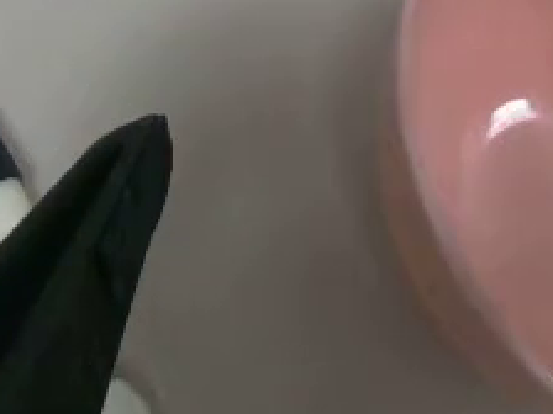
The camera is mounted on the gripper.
Question: So how far away from us is the spot at (13,82) in this picture?
Answer: I'd estimate 0.232 m.

Question: Next: the spot at (290,13) or the spot at (18,346), which is closer to the camera?
Answer: The spot at (18,346) is in front.

Question: What's the distance between the spot at (16,292) and the spot at (290,13)?
Answer: The distance is about 0.176 m.

Question: Tell me the distance from the viewpoint to the spot at (245,319).
Answer: Looks like 0.219 m.

